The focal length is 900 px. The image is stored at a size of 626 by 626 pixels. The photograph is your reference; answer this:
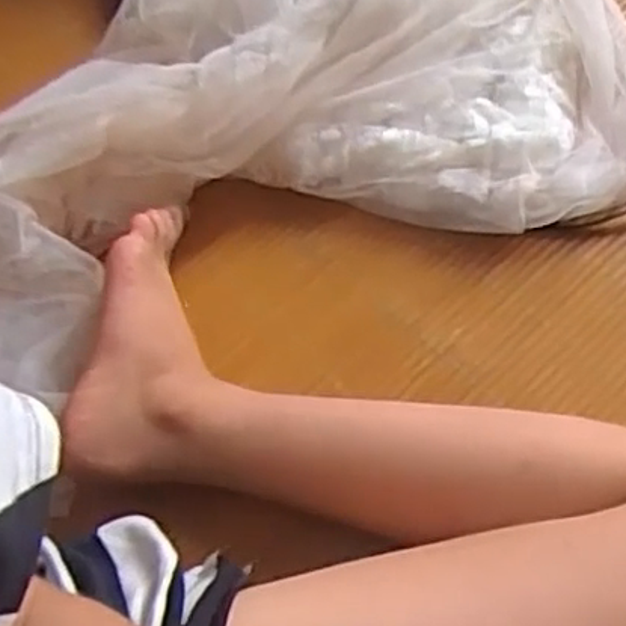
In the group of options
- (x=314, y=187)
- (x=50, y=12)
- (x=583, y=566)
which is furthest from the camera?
(x=50, y=12)

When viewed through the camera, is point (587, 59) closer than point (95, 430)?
No

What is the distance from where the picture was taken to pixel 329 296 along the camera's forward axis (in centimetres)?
59.8

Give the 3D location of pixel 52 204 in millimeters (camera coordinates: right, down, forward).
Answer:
(-167, -70, 609)

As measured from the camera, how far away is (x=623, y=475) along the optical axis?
434 mm

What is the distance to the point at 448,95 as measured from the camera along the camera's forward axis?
0.65 meters

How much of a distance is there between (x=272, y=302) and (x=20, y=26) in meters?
0.39

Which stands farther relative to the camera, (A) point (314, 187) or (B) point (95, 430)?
(A) point (314, 187)

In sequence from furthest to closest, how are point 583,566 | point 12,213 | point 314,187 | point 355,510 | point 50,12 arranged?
1. point 50,12
2. point 314,187
3. point 12,213
4. point 355,510
5. point 583,566

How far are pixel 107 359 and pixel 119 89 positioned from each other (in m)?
0.19

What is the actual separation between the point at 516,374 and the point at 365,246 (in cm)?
13.9

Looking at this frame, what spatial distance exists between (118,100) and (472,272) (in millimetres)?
258

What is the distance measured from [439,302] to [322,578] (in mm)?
213

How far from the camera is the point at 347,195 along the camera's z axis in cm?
63.3

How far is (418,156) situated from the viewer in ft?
2.01

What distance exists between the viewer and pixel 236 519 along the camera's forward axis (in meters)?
0.53

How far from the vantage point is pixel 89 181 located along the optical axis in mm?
601

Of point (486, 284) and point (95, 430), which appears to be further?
point (486, 284)

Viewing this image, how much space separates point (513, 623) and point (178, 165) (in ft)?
1.19

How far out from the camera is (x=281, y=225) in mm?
642

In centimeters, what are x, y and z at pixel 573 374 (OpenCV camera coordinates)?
(16.6, 3.9, 55.8)

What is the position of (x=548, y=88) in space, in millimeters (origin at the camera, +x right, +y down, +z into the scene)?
(172, -165, 652)

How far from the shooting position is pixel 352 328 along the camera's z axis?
23.16 inches
